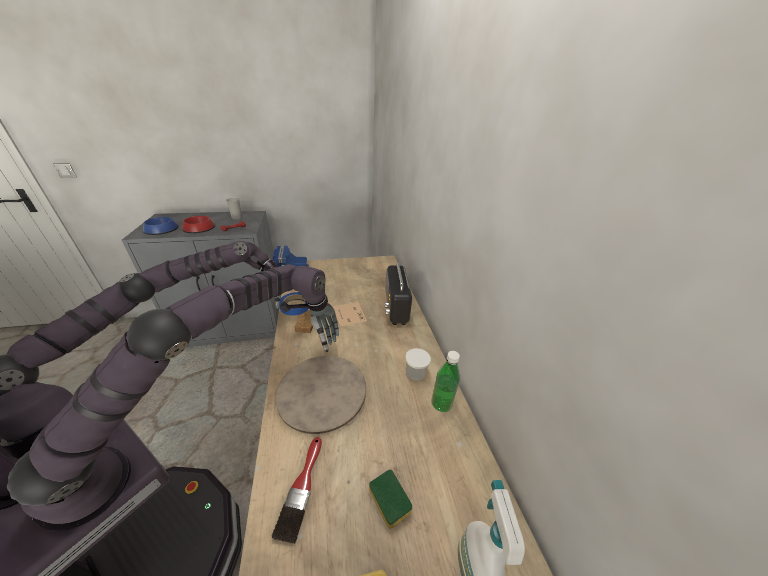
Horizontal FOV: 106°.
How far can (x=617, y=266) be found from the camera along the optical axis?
0.410 m

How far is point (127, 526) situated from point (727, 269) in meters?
1.824

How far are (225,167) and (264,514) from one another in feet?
6.792

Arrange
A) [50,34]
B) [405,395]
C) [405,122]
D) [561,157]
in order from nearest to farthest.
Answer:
[561,157] → [405,395] → [405,122] → [50,34]

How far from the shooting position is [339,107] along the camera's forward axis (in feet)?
6.338

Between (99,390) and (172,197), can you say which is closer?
(99,390)

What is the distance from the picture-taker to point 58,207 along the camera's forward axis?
1.925 metres

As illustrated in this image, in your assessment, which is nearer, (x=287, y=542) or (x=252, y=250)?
(x=287, y=542)

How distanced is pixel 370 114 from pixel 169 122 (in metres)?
1.269

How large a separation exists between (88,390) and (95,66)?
2.074m

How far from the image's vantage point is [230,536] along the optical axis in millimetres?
1105

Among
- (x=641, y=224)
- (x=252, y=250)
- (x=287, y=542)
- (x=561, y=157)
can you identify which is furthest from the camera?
(x=252, y=250)

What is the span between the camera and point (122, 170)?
1884 millimetres

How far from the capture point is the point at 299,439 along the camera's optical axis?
792mm

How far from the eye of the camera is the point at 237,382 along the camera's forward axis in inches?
77.59

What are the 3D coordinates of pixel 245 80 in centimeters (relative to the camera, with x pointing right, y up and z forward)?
(-84.4, 126.5, 175.8)

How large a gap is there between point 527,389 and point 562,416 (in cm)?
9.5

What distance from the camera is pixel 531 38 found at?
535 mm

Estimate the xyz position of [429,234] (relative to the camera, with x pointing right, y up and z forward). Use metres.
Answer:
(0.178, 0.210, 1.130)

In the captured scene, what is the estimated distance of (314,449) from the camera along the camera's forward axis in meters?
0.757

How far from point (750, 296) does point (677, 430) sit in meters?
0.180

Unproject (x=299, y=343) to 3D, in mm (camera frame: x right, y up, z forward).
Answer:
(-320, -210, 1091)

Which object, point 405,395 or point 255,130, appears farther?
point 255,130
